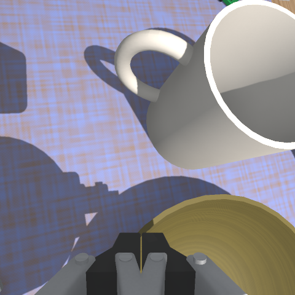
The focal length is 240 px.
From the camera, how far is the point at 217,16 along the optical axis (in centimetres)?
11.1

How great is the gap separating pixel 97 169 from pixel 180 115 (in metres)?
0.077

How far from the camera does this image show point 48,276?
0.154 m

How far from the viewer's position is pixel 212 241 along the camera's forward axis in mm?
181

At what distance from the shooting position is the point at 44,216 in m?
0.159

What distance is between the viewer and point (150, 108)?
0.610 ft

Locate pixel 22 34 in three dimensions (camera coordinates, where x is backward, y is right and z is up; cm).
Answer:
(-17.8, -9.4, 8.4)

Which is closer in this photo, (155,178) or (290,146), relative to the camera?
(290,146)

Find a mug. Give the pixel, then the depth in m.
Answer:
[249, 77], 0.172 m

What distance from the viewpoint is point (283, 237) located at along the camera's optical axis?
16.4cm

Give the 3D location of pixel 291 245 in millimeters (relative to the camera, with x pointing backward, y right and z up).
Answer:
(-164, 99, -67)

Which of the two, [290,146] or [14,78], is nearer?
[290,146]

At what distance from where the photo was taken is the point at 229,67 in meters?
0.175

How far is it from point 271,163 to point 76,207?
0.174 meters

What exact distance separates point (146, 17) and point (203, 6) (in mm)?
63

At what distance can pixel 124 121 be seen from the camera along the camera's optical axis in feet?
0.614

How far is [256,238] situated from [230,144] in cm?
9.6
